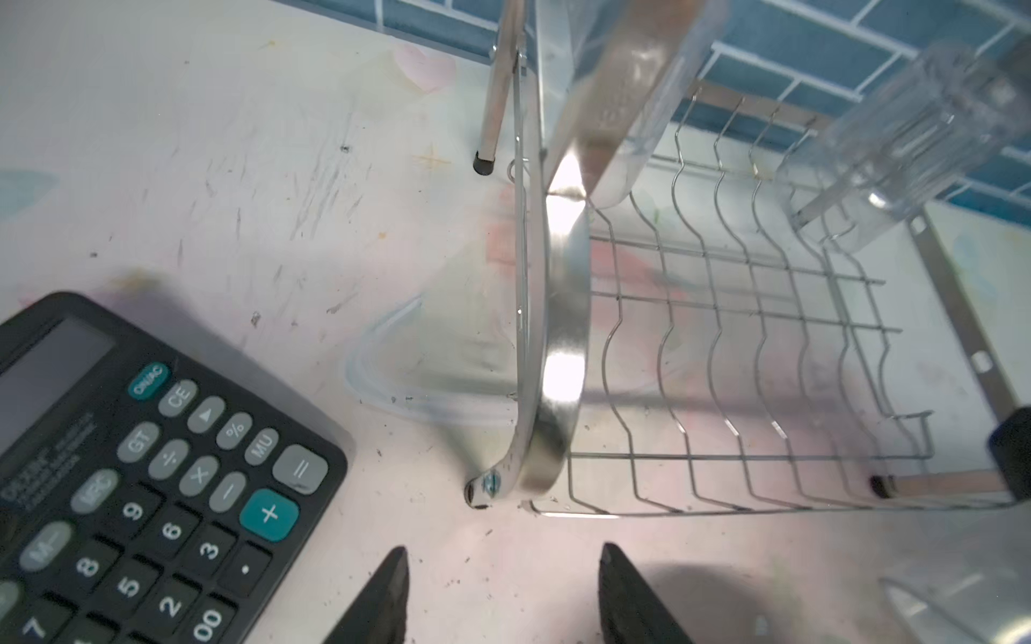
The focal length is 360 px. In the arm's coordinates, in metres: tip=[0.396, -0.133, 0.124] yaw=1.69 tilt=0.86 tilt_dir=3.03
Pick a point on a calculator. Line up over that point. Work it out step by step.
Calculator: pixel (166, 486)
Spot straight below the gripper: (445, 531)
Error right in the image ≈ -0.127 m
Error up in the image ≈ 0.021 m
Image right, in the arm's axes = (cos(yaw), sin(yaw)) = (cos(1.69), sin(1.69)) = (-0.119, 0.993)
Image up, in the arm's axes = (-sin(yaw), cos(yaw)) = (-0.993, -0.119)
Move = error right × image right + error up × image up = -0.127 × (-0.119, 0.993) + 0.021 × (-0.993, -0.119) = (-0.006, -0.129) m
New position = tip + move = (0.396, -0.133) + (-0.006, -0.129) = (0.390, -0.262) m
Distance to move = √((-0.006)² + (-0.129)²) = 0.129 m
Already lined up (within 0.02 m)? 0.129 ≥ 0.02, so no
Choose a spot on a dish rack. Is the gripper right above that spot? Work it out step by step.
Dish rack: pixel (706, 336)
Spot straight below the gripper: (445, 531)
Error right in the image ≈ 0.195 m
Error up in the image ≈ 0.122 m
Image right, in the arm's axes = (cos(yaw), sin(yaw)) = (cos(1.69), sin(1.69)) = (-0.119, 0.993)
Image up, in the arm's axes = (-sin(yaw), cos(yaw)) = (-0.993, -0.119)
Move = error right × image right + error up × image up = 0.195 × (-0.119, 0.993) + 0.122 × (-0.993, -0.119) = (-0.144, 0.179) m
New position = tip + move = (0.396, -0.133) + (-0.144, 0.179) = (0.252, 0.046) m
Distance to move = √((-0.144)² + 0.179²) = 0.230 m
Lined up (within 0.02 m)? 0.230 ≥ 0.02, so no
